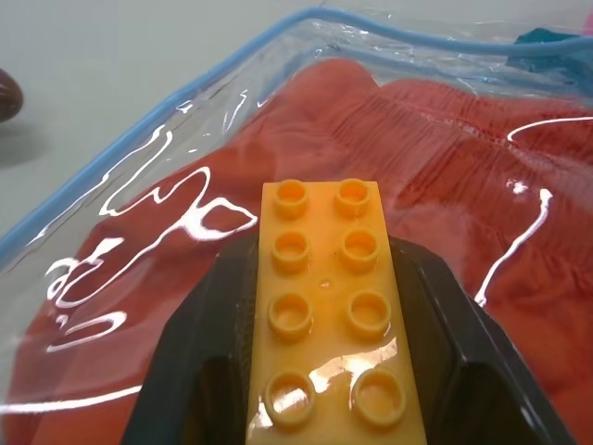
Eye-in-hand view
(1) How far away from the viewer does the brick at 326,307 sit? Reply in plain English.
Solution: Depth: 0.079 m.
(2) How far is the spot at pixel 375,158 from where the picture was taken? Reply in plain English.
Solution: Around 0.145 m.
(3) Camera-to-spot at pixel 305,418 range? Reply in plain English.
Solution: Roughly 0.064 m from the viewpoint.
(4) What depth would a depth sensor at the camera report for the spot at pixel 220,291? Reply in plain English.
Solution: Close to 0.069 m.
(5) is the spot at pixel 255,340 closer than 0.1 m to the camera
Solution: Yes.
